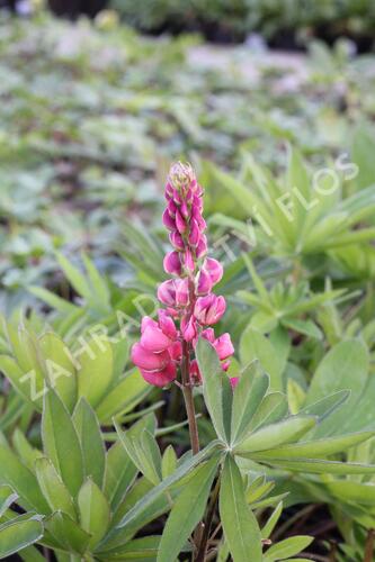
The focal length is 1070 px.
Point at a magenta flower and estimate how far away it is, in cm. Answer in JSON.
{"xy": [184, 291], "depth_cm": 61.5}
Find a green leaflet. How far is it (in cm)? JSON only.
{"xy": [62, 442], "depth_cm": 67.2}
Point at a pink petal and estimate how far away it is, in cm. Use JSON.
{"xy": [149, 359], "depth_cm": 62.5}
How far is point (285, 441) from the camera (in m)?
0.59
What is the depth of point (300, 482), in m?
0.76
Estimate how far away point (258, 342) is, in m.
0.78
